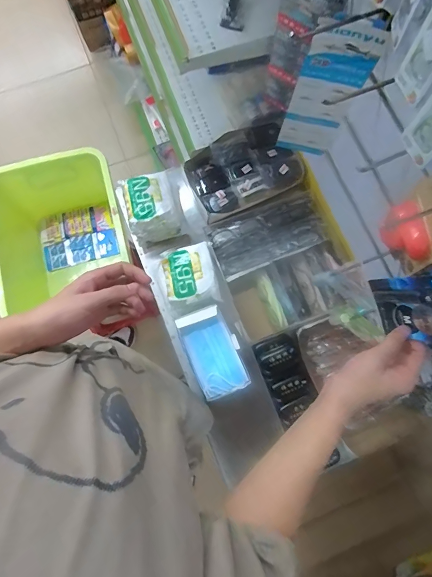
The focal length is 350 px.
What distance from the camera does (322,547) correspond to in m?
1.32

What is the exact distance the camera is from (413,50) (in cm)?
45.3

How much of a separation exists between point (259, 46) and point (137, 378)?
0.62 meters

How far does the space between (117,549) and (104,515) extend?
0.02 metres

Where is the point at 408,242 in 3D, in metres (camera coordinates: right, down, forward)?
(0.261, -0.061, 0.470)

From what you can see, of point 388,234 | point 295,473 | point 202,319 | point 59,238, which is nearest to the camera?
point 295,473

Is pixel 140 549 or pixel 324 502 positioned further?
pixel 324 502

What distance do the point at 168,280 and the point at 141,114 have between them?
4.032 feet

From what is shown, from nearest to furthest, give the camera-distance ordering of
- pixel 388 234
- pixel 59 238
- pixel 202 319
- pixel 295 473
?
1. pixel 295 473
2. pixel 388 234
3. pixel 202 319
4. pixel 59 238

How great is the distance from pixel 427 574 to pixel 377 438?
2.946 ft

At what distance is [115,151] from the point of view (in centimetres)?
200.7

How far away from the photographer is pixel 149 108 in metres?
1.53

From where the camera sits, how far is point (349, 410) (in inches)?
16.99

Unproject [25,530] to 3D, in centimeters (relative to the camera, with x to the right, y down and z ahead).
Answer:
(-11.4, 14.4, 20.7)

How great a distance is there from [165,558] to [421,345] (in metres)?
0.39

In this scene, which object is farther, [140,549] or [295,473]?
[295,473]

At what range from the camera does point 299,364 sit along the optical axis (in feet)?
2.42

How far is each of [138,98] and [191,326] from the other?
4.415ft

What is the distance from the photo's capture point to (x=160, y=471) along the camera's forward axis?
0.36 meters

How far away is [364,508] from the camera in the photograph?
52.06 inches

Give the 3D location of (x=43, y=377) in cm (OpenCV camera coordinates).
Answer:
(-18.2, 9.4, 36.7)

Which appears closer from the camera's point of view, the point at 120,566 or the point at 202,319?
the point at 120,566

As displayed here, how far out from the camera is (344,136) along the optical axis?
64.5cm
